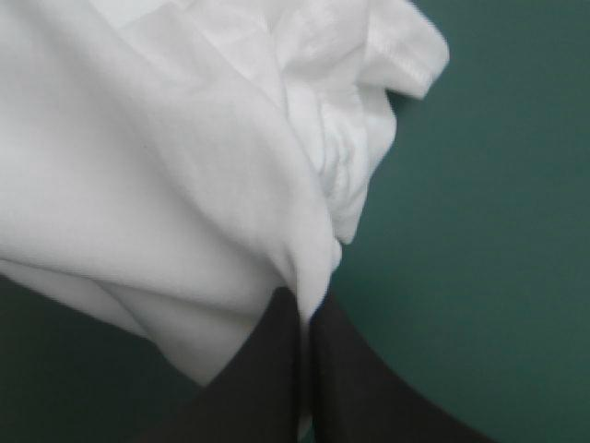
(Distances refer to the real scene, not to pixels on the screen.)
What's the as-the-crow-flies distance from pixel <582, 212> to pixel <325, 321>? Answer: 5.7 inches or so.
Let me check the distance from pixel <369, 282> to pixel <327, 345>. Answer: Somewhere around 3.9 inches.
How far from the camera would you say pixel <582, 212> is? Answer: Estimated at 7.4 inches.
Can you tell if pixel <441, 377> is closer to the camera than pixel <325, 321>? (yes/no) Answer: No.
